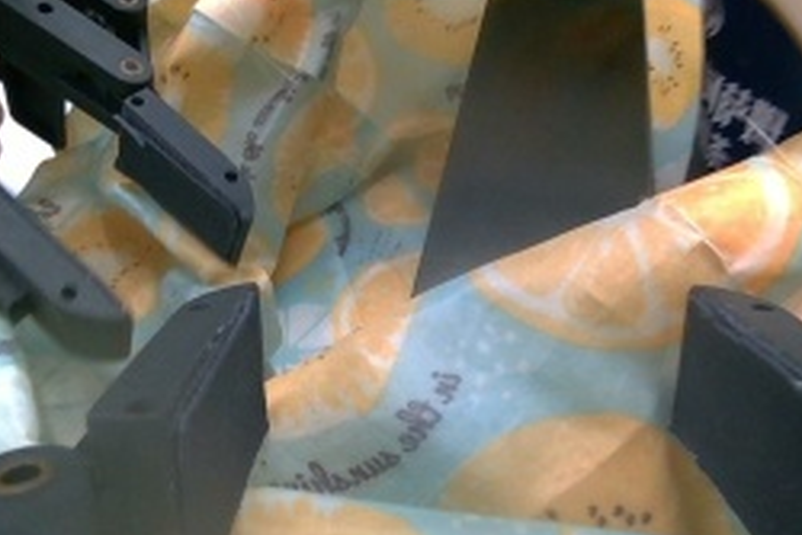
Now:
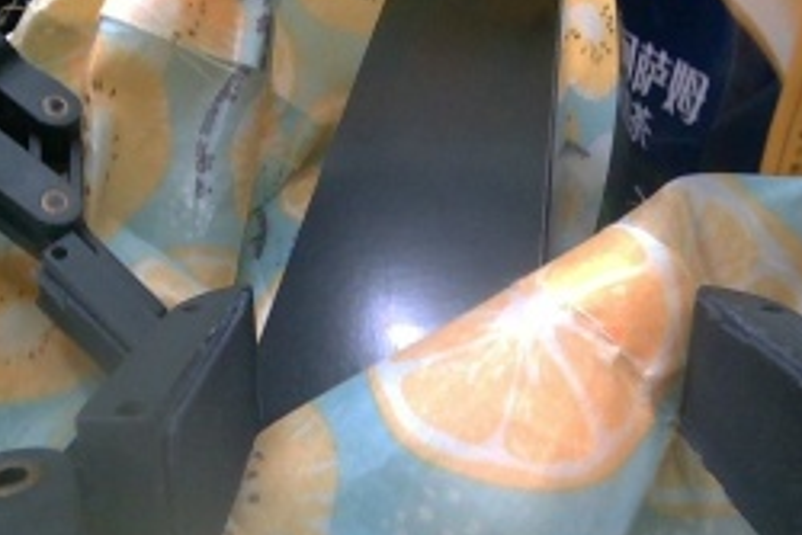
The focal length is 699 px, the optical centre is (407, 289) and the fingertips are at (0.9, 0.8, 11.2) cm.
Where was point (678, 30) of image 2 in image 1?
[761, 73]
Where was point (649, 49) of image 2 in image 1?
[732, 87]
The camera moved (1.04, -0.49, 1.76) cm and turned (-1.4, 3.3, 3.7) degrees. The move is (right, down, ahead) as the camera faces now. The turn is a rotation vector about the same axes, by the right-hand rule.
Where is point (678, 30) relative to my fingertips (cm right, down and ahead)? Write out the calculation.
Match in image 1: (761, 73)
Lens distortion: small
With the camera's turn undone = (761, 73) rotated by (1.4, -3.3, -3.7) degrees = (700, 39)
Shift in x = 700 - 678 = 22 px
Pixels from centre = 700 - 407 = 293 px
Depth = (focal length × move right - pixels from centre × move ahead) / shift = (699 × 1.04 - 293 × 1.76) / 22 = (726.96 - 515.68) / 22 = 211.28 / 22 = 9.6 cm
Right of the camera = (x - centre x) × depth / focal length = (678 - 407) × 9.6 / 699 = 3.7 cm
Down from the camera = (y - centre y) × depth / focal length = (30 - 289) × 9.6 / 699 = -3.6 cm
Offset = (right, down, depth) - fingertips = (3.7, -3.6, 9.6) - (0.9, 0.8, 11.2) = (2.8, -4.4, -1.6) cm
Would the fingertips close on that exact spot? no
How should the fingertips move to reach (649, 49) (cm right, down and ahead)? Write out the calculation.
Match in image 1: (732, 87)
Lens distortion: small
With the camera's turn undone = (732, 87) rotated by (1.4, -3.3, -3.7) degrees = (673, 54)
Shift in x = 673 - 649 = 24 px
Pixels from centre = 673 - 407 = 266 px
Depth = (focal length × move right - pixels from centre × move ahead) / shift = (699 × 1.04 - 266 × 1.76) / 24 = (726.96 - 468.16) / 24 = 258.8 / 24 = 10.8 cm
Right of the camera = (x - centre x) × depth / focal length = (649 - 407) × 10.8 / 699 = 3.7 cm
Down from the camera = (y - centre y) × depth / focal length = (49 - 289) × 10.8 / 699 = -3.7 cm
Offset = (right, down, depth) - fingertips = (3.7, -3.7, 10.8) - (0.9, 0.8, 11.2) = (2.8, -4.5, -0.4) cm
Would the fingertips close on that exact spot? no
